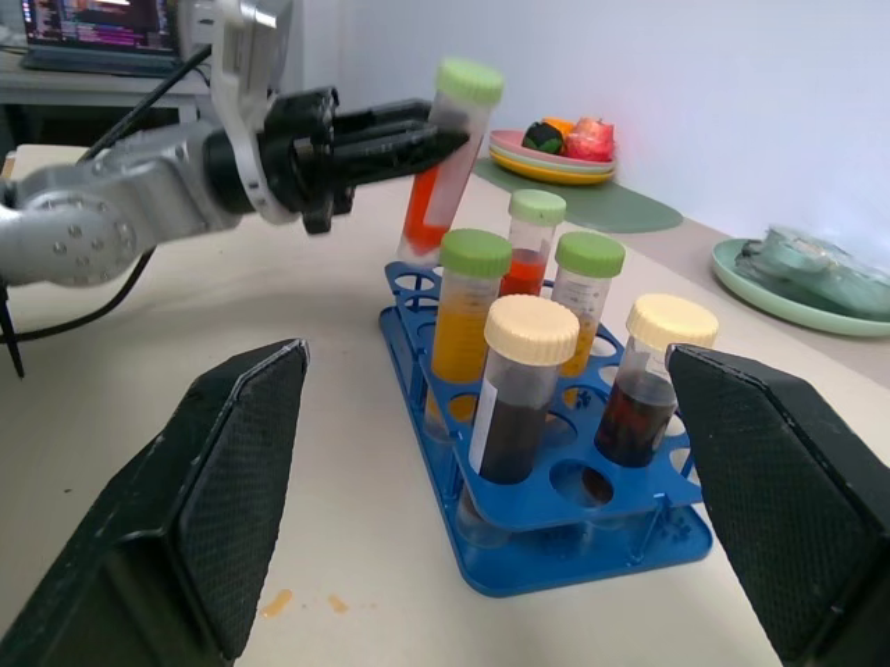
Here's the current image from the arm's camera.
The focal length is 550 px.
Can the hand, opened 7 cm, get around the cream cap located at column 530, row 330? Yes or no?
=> Yes.
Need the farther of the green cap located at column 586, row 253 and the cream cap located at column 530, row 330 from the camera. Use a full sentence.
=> Given the green cap located at column 586, row 253 and the cream cap located at column 530, row 330, the farther one from the lens is the green cap.
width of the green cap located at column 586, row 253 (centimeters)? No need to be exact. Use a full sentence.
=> Measured across, the green cap located at column 586, row 253 comes to 3 cm.
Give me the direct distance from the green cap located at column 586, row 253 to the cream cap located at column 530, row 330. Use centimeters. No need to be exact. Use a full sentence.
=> The direct distance between the green cap located at column 586, row 253 and the cream cap located at column 530, row 330 works out to 9 cm.
